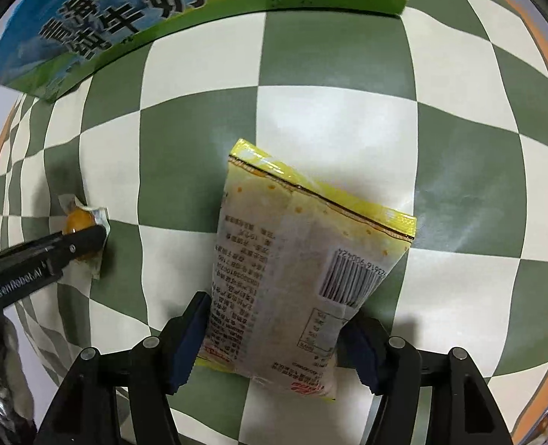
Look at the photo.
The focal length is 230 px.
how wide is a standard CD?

A standard CD is 12 cm across.

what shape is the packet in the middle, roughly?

roughly rectangular

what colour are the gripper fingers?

The gripper fingers are black.

Which is nearest the camera out of pixel <329, 144> and pixel <156, 147>?

It looks like pixel <329, 144> is nearer.

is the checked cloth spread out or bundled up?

spread out flat

